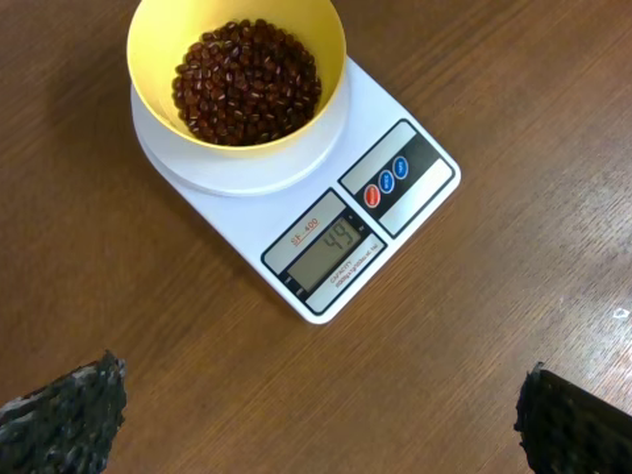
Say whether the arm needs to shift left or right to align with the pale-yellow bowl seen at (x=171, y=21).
For the pale-yellow bowl seen at (x=171, y=21), it's left.
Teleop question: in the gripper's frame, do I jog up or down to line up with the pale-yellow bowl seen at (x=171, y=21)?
For pointing at the pale-yellow bowl seen at (x=171, y=21), the required vertical shift in gripper coordinates is up.
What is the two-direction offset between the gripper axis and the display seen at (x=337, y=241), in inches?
The alignment correction needed for the display seen at (x=337, y=241) in the gripper frame is 0.3 in to the right and 2.2 in down.
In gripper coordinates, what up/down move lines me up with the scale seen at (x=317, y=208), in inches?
The up/down offset of the scale seen at (x=317, y=208) from the tool axis, in gripper coordinates, is 1.4 in down.
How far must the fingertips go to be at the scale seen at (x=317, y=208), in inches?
The fingertips are 7.8 in from the scale seen at (x=317, y=208).
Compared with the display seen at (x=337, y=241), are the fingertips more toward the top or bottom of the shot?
The fingertips are closer to the bottom edge than the display seen at (x=337, y=241).
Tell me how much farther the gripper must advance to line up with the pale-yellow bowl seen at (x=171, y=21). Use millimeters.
Still 214 mm.
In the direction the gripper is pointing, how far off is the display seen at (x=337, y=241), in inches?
Approx. 7.3 in.
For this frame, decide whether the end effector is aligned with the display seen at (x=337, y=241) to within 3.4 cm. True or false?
False.
